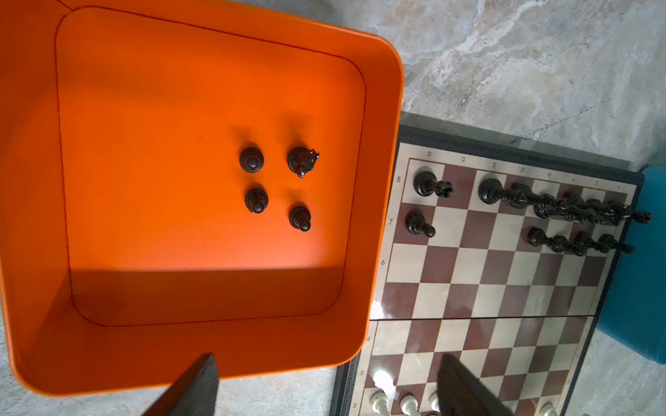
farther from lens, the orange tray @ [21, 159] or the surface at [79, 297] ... the surface at [79, 297]
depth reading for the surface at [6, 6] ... 11.6 centimetres
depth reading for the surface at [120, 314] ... 19.4 centimetres
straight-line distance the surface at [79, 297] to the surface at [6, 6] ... 15.1 centimetres
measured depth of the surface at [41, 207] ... 14.9 centimetres
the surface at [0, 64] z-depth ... 11.6 centimetres
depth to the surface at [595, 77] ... 26.9 centimetres
